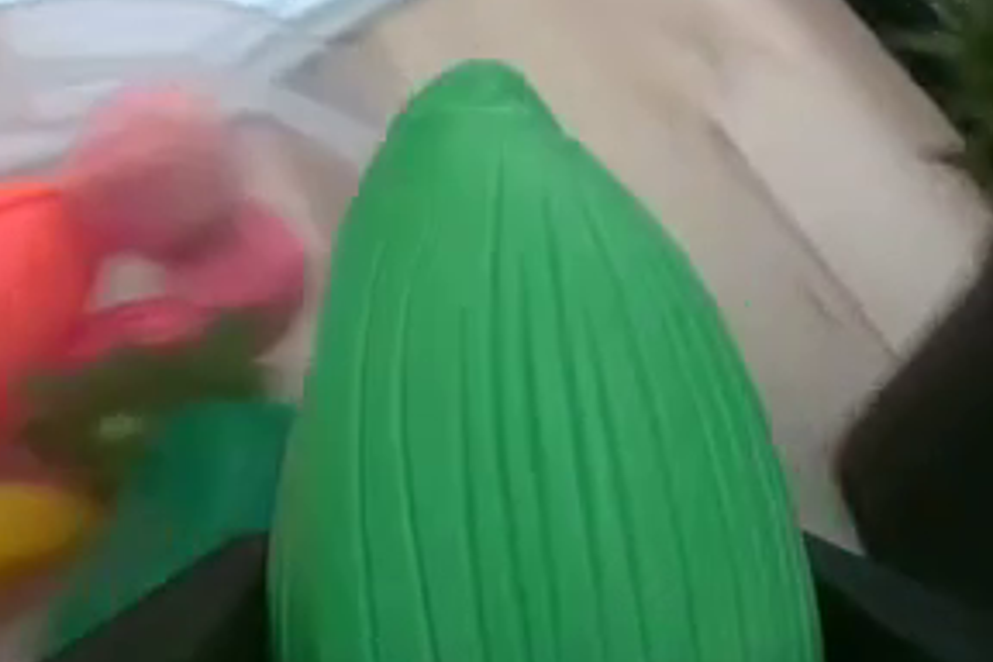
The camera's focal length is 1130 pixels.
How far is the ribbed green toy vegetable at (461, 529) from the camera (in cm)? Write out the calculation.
Actual size ≈ 3.9 cm
Endpoints: (277, 529), (798, 529)
Size in pixels = 798 − 277 = 521 px
Distance = focal length × actual size / size in pixels = 1130 × 3.9 / 521 = 8.5 cm
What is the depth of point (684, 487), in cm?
8.0
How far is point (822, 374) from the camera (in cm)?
26.4
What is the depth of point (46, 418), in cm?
15.7
